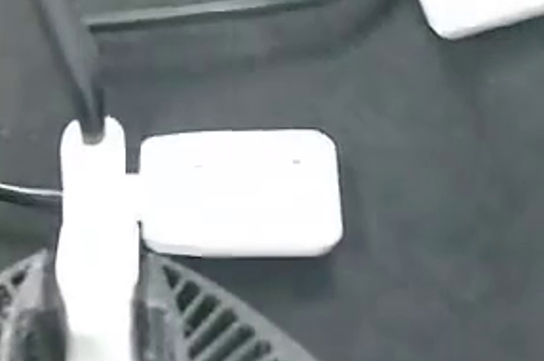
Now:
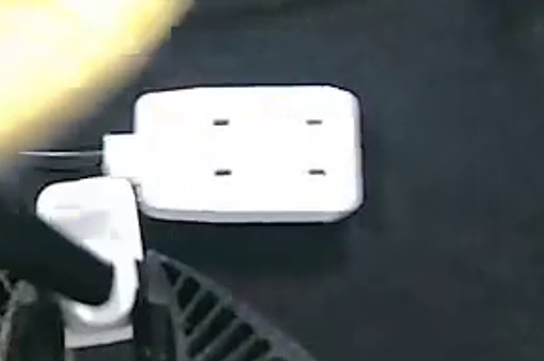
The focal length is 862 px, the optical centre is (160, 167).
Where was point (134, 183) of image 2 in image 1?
[138, 220]
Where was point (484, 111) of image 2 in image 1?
[451, 151]
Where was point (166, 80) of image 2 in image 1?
[166, 126]
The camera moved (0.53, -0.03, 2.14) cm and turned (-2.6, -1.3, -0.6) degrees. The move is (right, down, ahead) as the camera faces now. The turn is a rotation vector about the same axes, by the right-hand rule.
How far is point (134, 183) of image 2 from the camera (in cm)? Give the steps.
In image 1: (138, 220)
Lens distortion: small
Corrected for the turn = (138, 220) rotated by (2.6, 1.3, 0.6) degrees = (157, 181)
Parallax in x = 157 - 134 = 23 px
Pixels from centre = 157 - 160 = -3 px
Depth = (focal length · move right - pixels from centre · move ahead) / parallax = (862 · 0.53 - (-3) · 2.14) / 23 = (456.86 - (-6.42)) / 23 = 463.28 / 23 = 20.1 cm
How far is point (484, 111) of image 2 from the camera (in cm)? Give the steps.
In image 1: (451, 151)
Lens distortion: small
Corrected for the turn = (451, 151) rotated by (2.6, 1.3, 0.6) degrees = (474, 115)
Parallax in x = 474 - 484 = -10 px
Pixels from centre = 474 - 160 = 314 px
Depth = (focal length · move right - pixels from centre · move ahead) / parallax = (862 · 0.53 - 314 · 2.14) / (-10) = (456.86 - 671.96) / (-10) = -215.1 / (-10) = 21.5 cm
